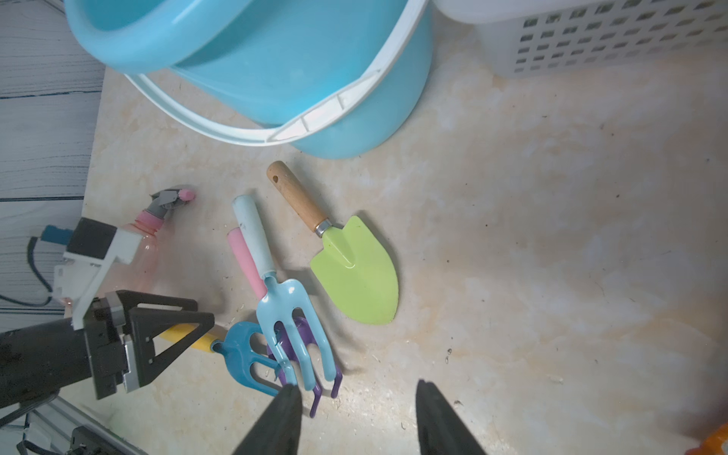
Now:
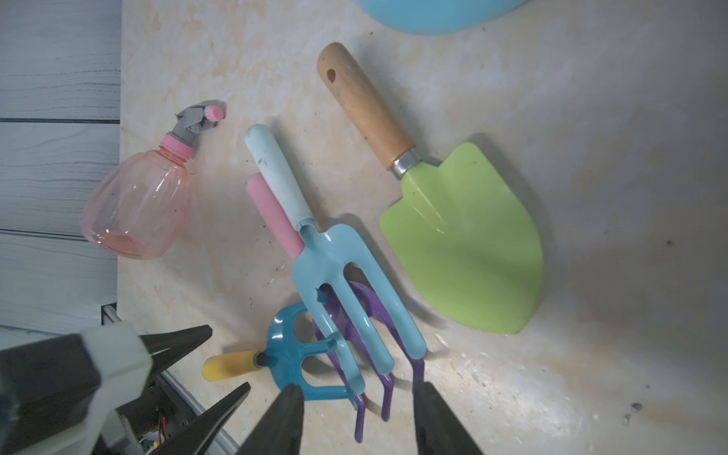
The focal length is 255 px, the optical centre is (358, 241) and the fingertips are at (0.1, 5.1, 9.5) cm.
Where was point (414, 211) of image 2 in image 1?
[331, 256]
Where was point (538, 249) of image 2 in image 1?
[394, 273]
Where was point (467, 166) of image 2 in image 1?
[355, 228]
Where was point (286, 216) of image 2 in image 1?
[255, 266]
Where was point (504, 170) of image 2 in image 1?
[374, 230]
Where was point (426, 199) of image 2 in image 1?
[337, 248]
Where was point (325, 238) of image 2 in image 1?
[282, 287]
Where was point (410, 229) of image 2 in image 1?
[330, 267]
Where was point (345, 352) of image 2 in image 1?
[290, 372]
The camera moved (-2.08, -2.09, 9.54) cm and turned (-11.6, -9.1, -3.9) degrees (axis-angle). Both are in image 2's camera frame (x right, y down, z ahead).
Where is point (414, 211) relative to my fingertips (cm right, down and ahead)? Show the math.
Match in image 1: (331, 256)
Lens distortion: small
Without the rotation = (331, 256) rotated by (11.6, 9.1, 3.9) degrees = (372, 204)
Disparity in x = 372 - 414 = -42 px
Pixels from centre = 372 - 358 = 14 px
Depth = (focal length × move right - pixels from centre × move ahead) / disparity = (255 × (-2.08) - 14 × 9.54) / (-42) = (-530.4 - 133.56) / (-42) = -663.96 / (-42) = 15.8 cm
Right of the camera ≈ 3.4 cm
Down from the camera ≈ -1.7 cm
From the fingertips = (right, down, depth) - fingertips = (3.4, -1.7, 15.8) - (0.1, 5.1, 9.5) = (3.3, -6.8, 6.3) cm
Between the fingers? no
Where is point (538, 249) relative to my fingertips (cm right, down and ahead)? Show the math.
Match in image 1: (394, 273)
Lens distortion: small
Without the rotation = (394, 273) rotated by (11.6, 9.1, 3.9) degrees = (436, 225)
Disparity in x = 436 - 538 = -102 px
Pixels from centre = 436 - 358 = 78 px
Depth = (focal length × move right - pixels from centre × move ahead) / disparity = (255 × (-2.08) - 78 × 9.54) / (-102) = (-530.4 - 744.12) / (-102) = -1274.52 / (-102) = 12.5 cm
Right of the camera = (x - centre x) × depth / focal length = (538 - 358) × 12.5 / 255 = 8.8 cm
Down from the camera = (y - centre y) × depth / focal length = (249 - 241) × 12.5 / 255 = 0.4 cm
From the fingertips = (right, down, depth) - fingertips = (8.8, 0.4, 12.5) - (0.1, 5.1, 9.5) = (8.7, -4.7, 3.0) cm
Between the fingers? no
